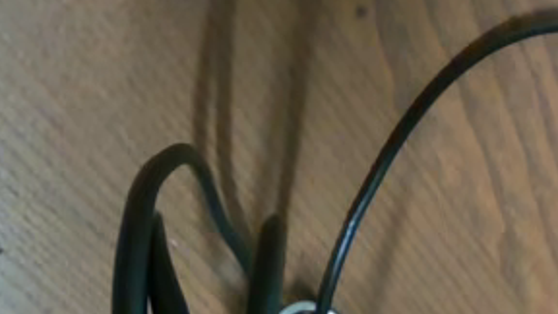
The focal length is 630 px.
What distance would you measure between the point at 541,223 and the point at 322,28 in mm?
126

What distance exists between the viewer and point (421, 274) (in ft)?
0.793

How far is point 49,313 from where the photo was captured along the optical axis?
18.7cm

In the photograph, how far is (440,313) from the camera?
252 millimetres

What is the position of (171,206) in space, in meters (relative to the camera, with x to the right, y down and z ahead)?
(-0.034, 0.015, 0.193)

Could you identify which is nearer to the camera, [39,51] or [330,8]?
[39,51]

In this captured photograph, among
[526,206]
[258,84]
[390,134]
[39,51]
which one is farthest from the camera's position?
[526,206]

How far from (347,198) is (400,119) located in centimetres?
3.1

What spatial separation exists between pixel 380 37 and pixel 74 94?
9.6cm

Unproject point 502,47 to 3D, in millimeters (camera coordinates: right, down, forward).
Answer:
(73, -36, 225)

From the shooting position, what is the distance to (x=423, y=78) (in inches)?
8.50

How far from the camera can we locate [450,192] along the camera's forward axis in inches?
9.26

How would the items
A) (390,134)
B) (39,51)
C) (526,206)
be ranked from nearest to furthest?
(39,51)
(390,134)
(526,206)

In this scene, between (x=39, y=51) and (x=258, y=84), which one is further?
(x=258, y=84)

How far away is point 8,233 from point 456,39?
6.05 inches

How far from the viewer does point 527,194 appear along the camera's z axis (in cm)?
25.1

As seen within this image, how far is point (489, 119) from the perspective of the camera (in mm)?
232

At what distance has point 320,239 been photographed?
8.61 inches

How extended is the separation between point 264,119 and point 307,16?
33 mm

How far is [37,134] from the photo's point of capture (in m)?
0.171

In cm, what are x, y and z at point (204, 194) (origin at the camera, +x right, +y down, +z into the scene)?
(-2.4, 1.2, 19.5)
